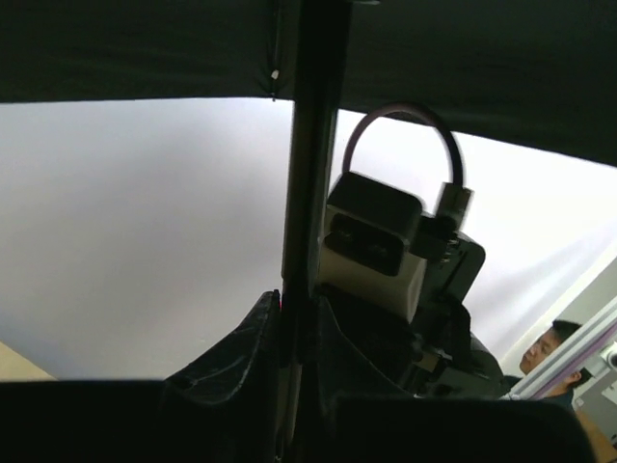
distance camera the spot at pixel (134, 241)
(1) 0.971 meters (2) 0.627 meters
2
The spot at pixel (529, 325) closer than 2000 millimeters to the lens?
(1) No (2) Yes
2
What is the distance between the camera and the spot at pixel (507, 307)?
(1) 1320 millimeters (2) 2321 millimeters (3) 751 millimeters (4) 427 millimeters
3
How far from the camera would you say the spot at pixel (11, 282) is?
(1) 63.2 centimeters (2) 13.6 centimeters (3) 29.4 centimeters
1
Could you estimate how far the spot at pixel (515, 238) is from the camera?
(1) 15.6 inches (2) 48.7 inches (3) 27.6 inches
3
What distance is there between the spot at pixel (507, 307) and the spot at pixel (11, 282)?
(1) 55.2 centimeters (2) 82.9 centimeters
2
